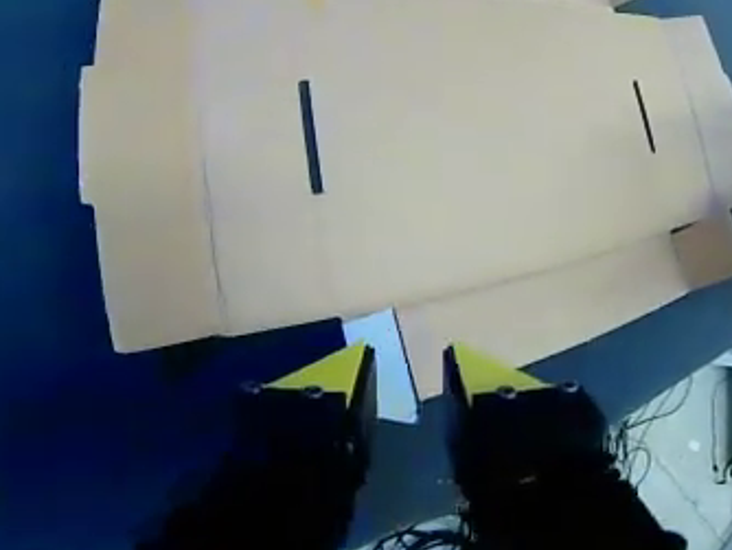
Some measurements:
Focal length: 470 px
The z-distance from the camera to the box at (408, 125) is 177 mm.
The z-distance from the camera to the spot at pixel (570, 211) is 200 mm.
The z-distance from the camera to the spot at pixel (417, 58) is 178 mm.
The z-distance from the camera to the spot at pixel (60, 215) is 142 mm.
